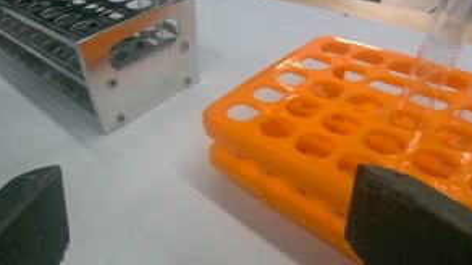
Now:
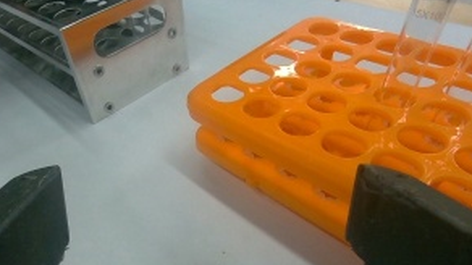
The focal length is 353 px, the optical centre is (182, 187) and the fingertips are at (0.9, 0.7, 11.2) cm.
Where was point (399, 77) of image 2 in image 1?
[412, 99]
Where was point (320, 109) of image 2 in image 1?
[334, 129]
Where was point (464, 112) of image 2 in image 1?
out of view
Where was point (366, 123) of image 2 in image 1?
[380, 146]
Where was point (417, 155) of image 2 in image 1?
[431, 179]
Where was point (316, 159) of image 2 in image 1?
[330, 179]
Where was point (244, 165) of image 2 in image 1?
[258, 182]
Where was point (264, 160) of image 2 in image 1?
[277, 178]
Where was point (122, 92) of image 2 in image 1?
[133, 104]
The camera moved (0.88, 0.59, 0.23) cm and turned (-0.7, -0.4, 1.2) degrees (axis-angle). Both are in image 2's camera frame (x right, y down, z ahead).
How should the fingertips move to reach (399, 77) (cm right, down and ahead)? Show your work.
Match in image 1: (412, 99)
Lens distortion: small
Corrected for the turn = (412, 99) rotated by (0.7, 0.4, -1.2) degrees = (414, 89)
Shift in x = 414 − 399 = 15 px
Pixels from centre = 414 − 182 = 232 px
Depth = (focal length × move right − pixels from centre × move ahead) ÷ shift = (353 × 0.88 − 232 × 0.23) ÷ 15 = (310.64 − 53.36) ÷ 15 = 257.28 ÷ 15 = 17.2 cm
Right of the camera = (x − centre x) × depth ÷ focal length = (399 − 182) × 17.2 ÷ 353 = 10.6 cm
Down from the camera = (y − centre y) × depth ÷ focal length = (77 − 187) × 17.2 ÷ 353 = -5.4 cm
From the fingertips = (right, down, depth) − fingertips = (10.6, -5.4, 17.2) − (0.9, 0.7, 11.2) = (9.7, -6.1, 6.0) cm
If I closed now, would that point be between the fingertips? no
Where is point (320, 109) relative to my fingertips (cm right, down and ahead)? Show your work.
Match in image 1: (334, 129)
Lens distortion: small
Corrected for the turn = (334, 129) rotated by (0.7, 0.4, -1.2) degrees = (336, 121)
Shift in x = 336 − 320 = 16 px
Pixels from centre = 336 − 182 = 154 px
Depth = (focal length × move right − pixels from centre × move ahead) ÷ shift = (353 × 0.88 − 154 × 0.23) ÷ 16 = (310.64 − 35.42) ÷ 16 = 275.22 ÷ 16 = 17.2 cm
Right of the camera = (x − centre x) × depth ÷ focal length = (320 − 182) × 17.2 ÷ 353 = 6.7 cm
Down from the camera = (y − centre y) × depth ÷ focal length = (109 − 187) × 17.2 ÷ 353 = -3.8 cm
From the fingertips = (right, down, depth) − fingertips = (6.7, -3.8, 17.2) − (0.9, 0.7, 11.2) = (5.8, -4.5, 6.0) cm
If I closed now, would that point be between the fingertips? no
